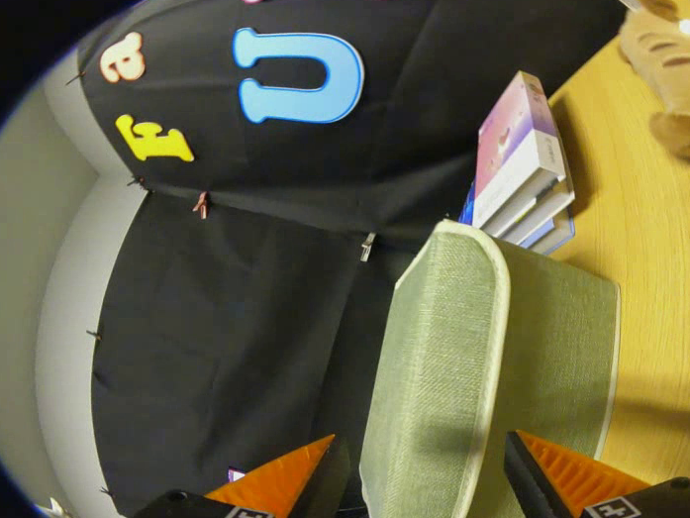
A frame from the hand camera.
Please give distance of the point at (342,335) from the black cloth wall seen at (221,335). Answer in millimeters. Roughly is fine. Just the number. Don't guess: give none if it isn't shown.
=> 440
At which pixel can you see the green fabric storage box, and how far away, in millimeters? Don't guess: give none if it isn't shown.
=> (478,383), 177 mm
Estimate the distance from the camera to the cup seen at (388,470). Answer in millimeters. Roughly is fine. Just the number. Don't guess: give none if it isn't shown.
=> none
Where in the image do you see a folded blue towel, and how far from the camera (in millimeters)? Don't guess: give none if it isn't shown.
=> none
